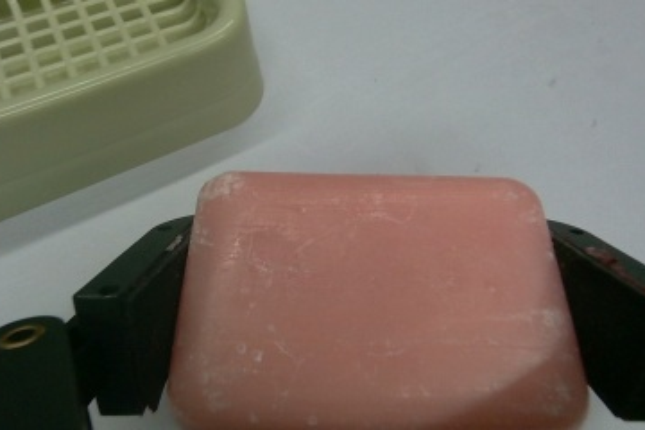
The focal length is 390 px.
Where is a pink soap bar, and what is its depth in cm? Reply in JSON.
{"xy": [375, 312], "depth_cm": 6.8}
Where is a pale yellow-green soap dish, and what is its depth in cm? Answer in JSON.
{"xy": [94, 83], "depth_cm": 10.0}
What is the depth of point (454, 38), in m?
0.158
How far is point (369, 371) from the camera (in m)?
0.065
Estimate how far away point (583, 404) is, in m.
0.065
